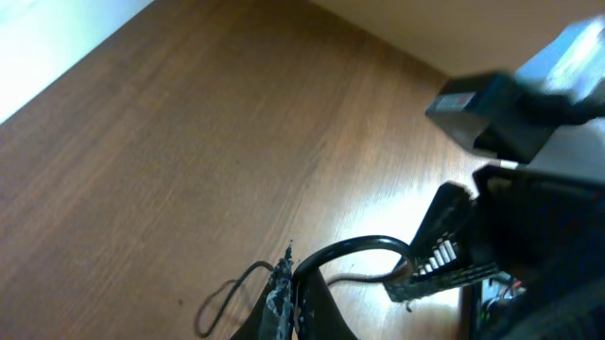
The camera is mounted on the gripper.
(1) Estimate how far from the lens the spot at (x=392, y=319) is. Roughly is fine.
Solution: 0.45 meters.
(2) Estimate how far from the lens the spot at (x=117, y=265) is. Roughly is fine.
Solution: 0.38 meters.
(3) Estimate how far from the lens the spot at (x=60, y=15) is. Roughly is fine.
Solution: 0.42 meters.
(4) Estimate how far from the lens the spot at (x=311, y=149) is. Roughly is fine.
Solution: 0.54 meters.
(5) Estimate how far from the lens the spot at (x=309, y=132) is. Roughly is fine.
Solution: 0.56 meters.
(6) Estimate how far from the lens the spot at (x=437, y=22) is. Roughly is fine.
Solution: 0.67 meters.
